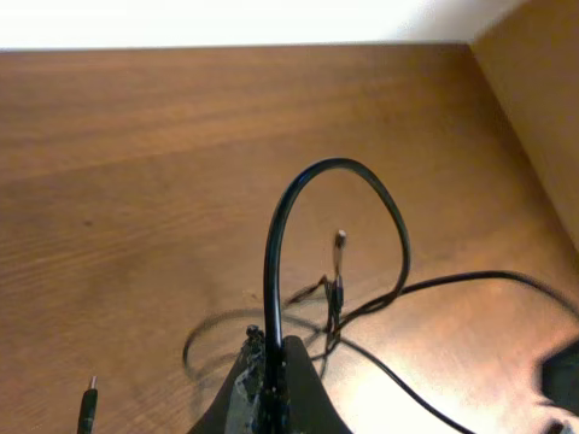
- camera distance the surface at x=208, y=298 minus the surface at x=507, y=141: -0.46 meters
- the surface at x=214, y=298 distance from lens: 0.43 meters
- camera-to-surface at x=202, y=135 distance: 0.50 meters
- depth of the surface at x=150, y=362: 0.38 meters
